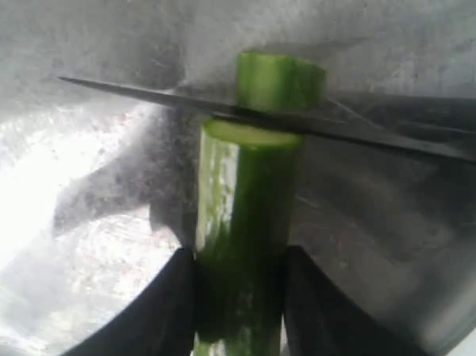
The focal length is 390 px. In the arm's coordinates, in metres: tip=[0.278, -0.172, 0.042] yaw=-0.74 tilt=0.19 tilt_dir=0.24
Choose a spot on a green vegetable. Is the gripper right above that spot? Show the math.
Green vegetable: pixel (247, 213)
Spot straight below the gripper: (239, 275)
Error right in the picture: about 0.000 m
Error up in the picture: about 0.027 m
Picture right, in the arm's axes = (cos(yaw), sin(yaw)) = (cos(-0.74), sin(-0.74)) = (0.738, -0.674)
Picture up, in the arm's axes = (-sin(yaw), cos(yaw)) = (0.674, 0.738)
Move = error right * picture right + error up * picture up = 0.000 * (0.738, -0.674) + 0.027 * (0.674, 0.738) = (0.018, 0.020) m
Target = tip + move = (0.278, -0.172) + (0.018, 0.020) = (0.296, -0.152) m
Length of the move = sqrt(0.018^2 + 0.020^2) = 0.027 m
Lined up (within 0.02 m)? 0.027 >= 0.02, so no
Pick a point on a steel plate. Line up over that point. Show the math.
Steel plate: pixel (77, 197)
Spot straight below the gripper: (239, 275)
Error right in the picture: about -0.051 m
Error up in the picture: about 0.021 m
Picture right, in the arm's axes = (cos(yaw), sin(yaw)) = (cos(-0.74), sin(-0.74)) = (0.738, -0.674)
Picture up, in the arm's axes = (-sin(yaw), cos(yaw)) = (0.674, 0.738)
Move = error right * picture right + error up * picture up = -0.051 * (0.738, -0.674) + 0.021 * (0.674, 0.738) = (-0.023, 0.050) m
Target = tip + move = (0.278, -0.172) + (-0.023, 0.050) = (0.255, -0.122) m
Length of the move = sqrt((-0.023)^2 + 0.050^2) = 0.055 m
Lined up before moving (within 0.02 m)? 0.055 >= 0.02, so no
